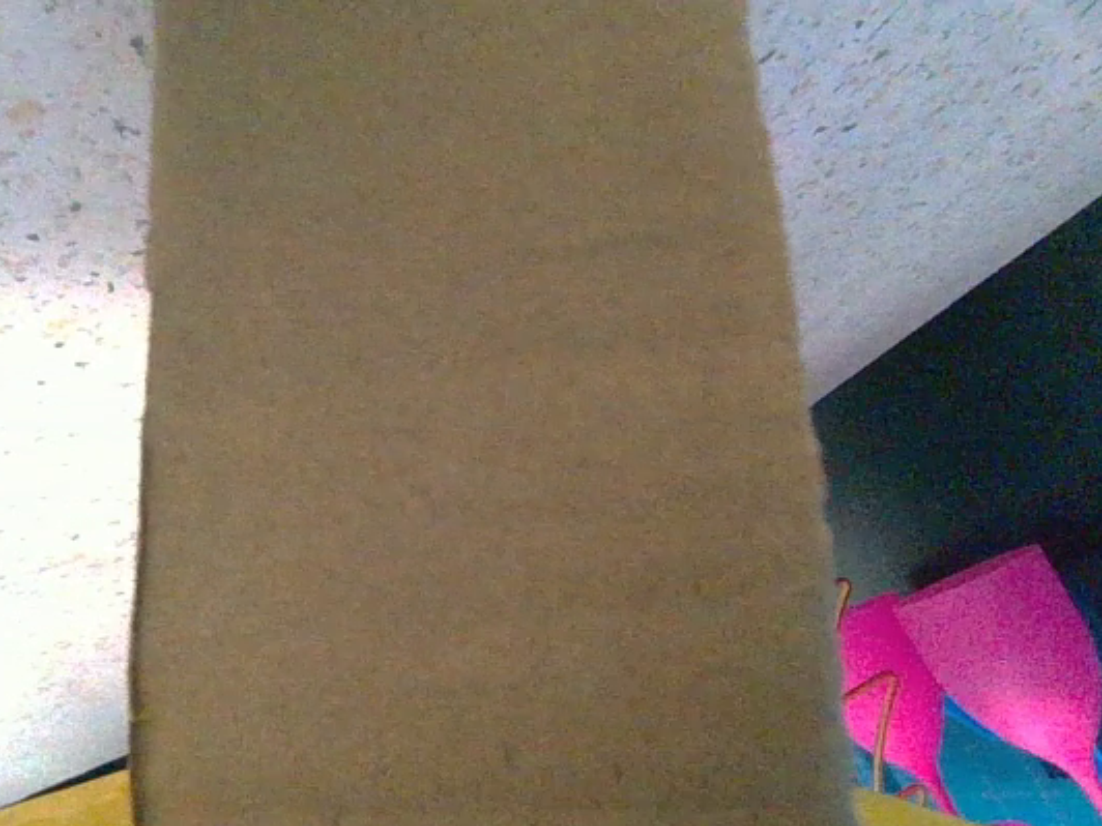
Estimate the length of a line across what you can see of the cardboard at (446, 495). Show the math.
Actual size ≈ 4.9 cm
Edge pixels: (146, 497), (820, 494)
Size in pixels = √((820 - 146)² + (497 - 494)²) = 674 px
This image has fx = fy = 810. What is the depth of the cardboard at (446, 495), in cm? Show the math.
Distance from the camera = focal length · actual size / size in pixels = 810 · 4.9 / 674 = 5.9 cm
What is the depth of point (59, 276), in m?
0.132
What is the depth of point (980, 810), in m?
0.565
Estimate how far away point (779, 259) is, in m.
0.058
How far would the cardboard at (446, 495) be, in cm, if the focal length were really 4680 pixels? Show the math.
Distance from the camera = focal length · actual size / size in pixels = 4680 · 4.9 / 674 = 34.0 cm
